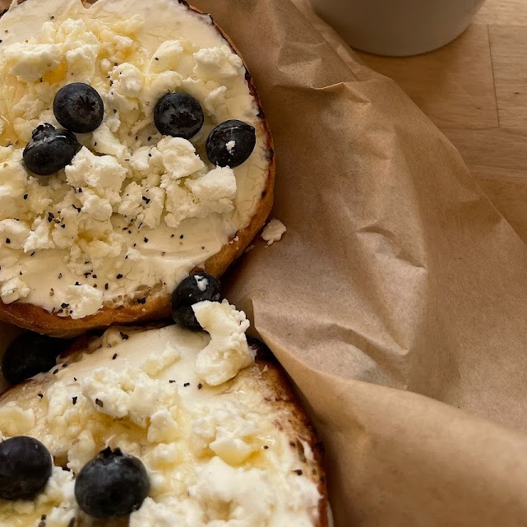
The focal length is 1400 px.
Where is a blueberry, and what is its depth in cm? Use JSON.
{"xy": [112, 484], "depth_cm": 30.3}
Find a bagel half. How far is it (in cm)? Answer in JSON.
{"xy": [67, 210], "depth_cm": 34.3}
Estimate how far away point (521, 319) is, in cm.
35.1
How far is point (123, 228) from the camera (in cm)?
35.0
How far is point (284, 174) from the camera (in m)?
0.38
